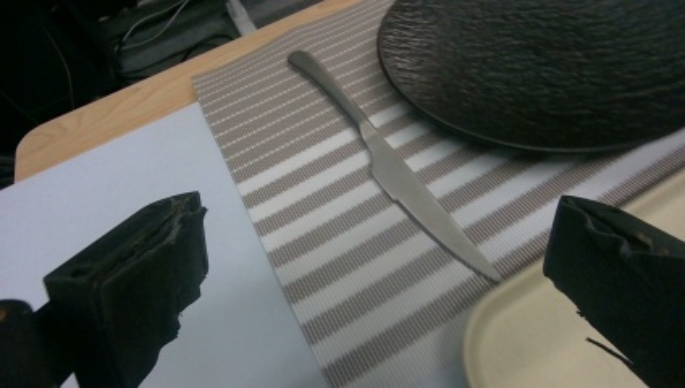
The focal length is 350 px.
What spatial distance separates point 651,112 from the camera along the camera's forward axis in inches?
7.57

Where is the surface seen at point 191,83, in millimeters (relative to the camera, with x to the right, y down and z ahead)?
(-139, -102, 321)

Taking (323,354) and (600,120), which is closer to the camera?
(323,354)

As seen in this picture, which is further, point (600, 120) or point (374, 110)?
point (374, 110)

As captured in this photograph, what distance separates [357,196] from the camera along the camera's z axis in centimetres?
20.9

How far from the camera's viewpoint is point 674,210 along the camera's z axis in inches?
6.79

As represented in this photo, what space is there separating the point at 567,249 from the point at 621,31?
0.24m

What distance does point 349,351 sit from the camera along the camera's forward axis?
16.4 centimetres

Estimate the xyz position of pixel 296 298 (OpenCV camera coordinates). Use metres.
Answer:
(-0.024, 0.054, 0.181)

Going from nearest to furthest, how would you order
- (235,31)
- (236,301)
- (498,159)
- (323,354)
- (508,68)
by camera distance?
(323,354) < (236,301) < (498,159) < (508,68) < (235,31)

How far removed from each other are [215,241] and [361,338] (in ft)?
0.33

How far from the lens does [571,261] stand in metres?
0.07

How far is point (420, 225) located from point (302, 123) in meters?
0.11

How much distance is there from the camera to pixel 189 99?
1.001 ft

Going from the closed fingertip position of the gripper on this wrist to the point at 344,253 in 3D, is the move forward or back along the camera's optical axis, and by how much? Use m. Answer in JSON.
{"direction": "forward", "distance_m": 0.078}

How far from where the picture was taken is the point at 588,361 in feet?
0.47

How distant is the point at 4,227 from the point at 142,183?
0.324 ft

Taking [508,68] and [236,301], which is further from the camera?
[508,68]

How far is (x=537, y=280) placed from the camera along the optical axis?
0.528ft

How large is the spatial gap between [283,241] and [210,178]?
0.244 feet

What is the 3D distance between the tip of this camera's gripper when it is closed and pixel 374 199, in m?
0.09

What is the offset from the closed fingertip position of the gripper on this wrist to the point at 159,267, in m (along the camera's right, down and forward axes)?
(-0.046, 0.007, -0.044)

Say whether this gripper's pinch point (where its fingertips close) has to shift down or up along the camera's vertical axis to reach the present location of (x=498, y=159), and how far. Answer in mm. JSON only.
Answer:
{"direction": "up", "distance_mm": 28}

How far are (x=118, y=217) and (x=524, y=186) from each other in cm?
25.2

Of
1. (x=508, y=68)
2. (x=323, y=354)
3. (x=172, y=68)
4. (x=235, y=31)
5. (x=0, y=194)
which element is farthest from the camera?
(x=235, y=31)

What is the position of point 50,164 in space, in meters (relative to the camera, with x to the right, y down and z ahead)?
(-0.248, -0.026, 0.296)

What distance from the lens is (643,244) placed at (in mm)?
63
